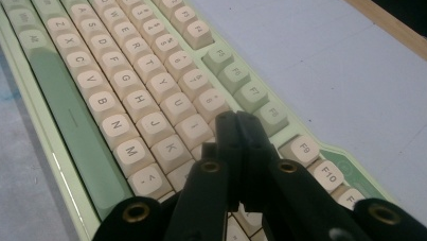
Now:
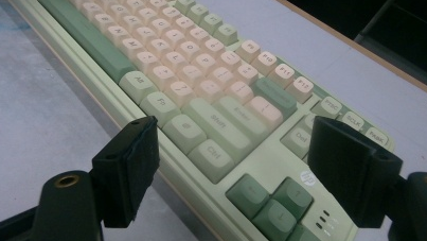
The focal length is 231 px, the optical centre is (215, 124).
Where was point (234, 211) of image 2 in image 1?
out of view
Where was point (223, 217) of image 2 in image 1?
out of view
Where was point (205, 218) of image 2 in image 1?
out of view
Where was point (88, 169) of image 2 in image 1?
out of view
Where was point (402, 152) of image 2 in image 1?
out of view
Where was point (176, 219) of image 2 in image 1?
out of view
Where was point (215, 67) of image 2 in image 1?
hidden
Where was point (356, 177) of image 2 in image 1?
on the gripper
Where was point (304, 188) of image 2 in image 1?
out of view
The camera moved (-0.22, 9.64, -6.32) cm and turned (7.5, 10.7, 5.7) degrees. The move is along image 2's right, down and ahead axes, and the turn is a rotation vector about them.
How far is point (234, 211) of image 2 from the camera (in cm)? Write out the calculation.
Match in image 1: out of view, so can't triangulate
Depth ~ 12.0 cm
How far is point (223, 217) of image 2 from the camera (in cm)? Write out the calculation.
Match in image 1: out of view, so can't triangulate
Depth ~ 11.9 cm
